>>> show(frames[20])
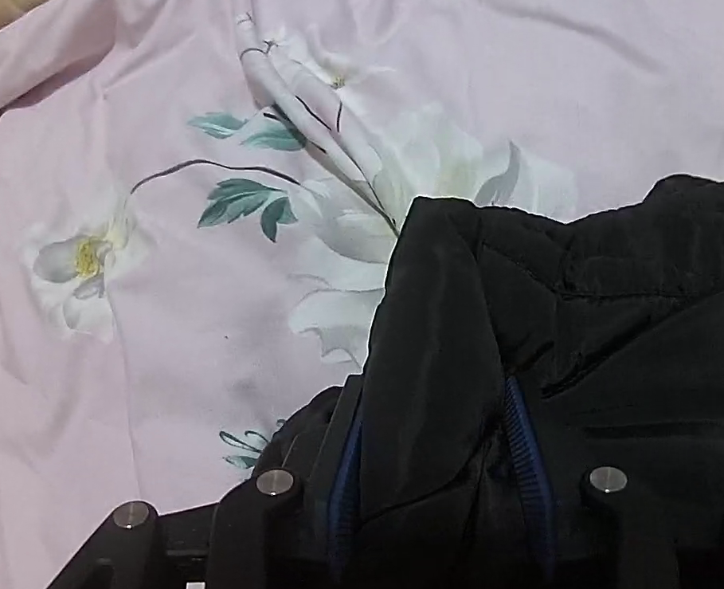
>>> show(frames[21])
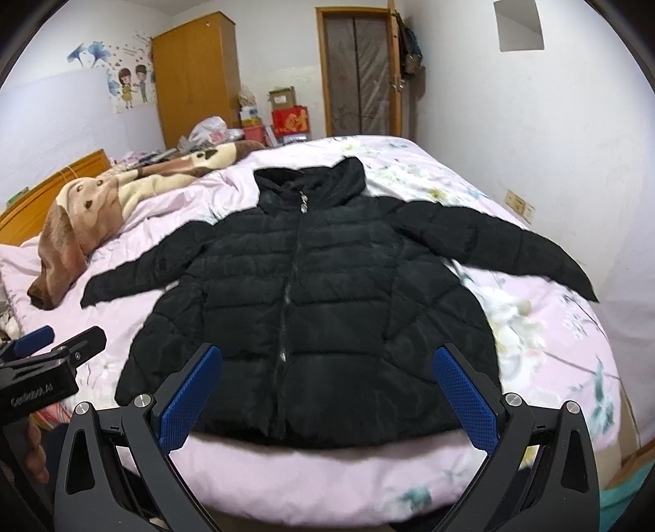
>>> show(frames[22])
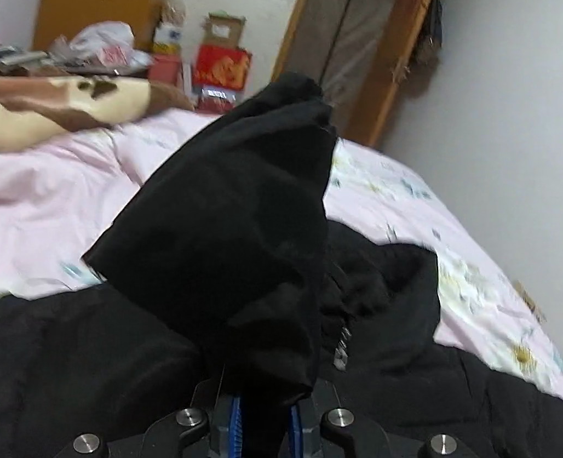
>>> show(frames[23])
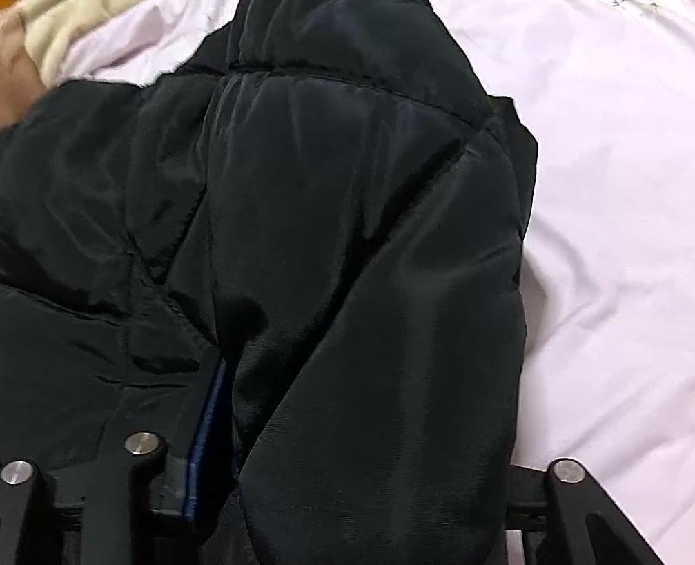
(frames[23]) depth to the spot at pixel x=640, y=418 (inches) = 5.3
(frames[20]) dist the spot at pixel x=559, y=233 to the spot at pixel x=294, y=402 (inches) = 4.6
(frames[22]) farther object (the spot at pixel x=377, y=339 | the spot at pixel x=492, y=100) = spot at pixel x=492, y=100
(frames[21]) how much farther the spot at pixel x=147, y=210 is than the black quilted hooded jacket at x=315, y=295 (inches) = 15.5
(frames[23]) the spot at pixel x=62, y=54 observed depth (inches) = 23.1
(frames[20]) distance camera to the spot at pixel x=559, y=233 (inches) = 5.8
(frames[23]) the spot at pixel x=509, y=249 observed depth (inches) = 3.3
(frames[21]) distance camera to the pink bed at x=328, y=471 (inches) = 7.2
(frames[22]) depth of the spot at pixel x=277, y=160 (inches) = 3.9
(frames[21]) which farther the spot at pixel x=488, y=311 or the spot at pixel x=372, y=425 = spot at pixel x=488, y=311
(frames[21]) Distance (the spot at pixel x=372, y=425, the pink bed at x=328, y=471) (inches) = 2.5
